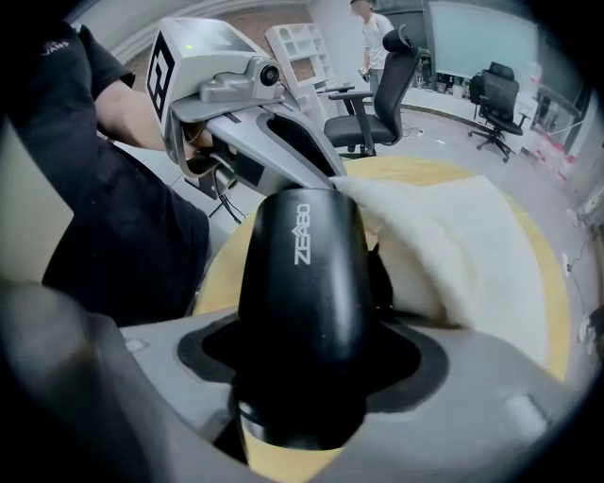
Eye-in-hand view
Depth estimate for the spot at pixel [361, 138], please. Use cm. 82.3 centimeters
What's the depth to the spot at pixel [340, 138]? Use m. 0.853 meters
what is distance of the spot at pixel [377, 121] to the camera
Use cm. 85.6 centimeters
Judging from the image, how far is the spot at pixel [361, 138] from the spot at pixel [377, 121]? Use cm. 28.2 centimeters
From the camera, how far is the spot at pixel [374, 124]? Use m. 0.831 meters
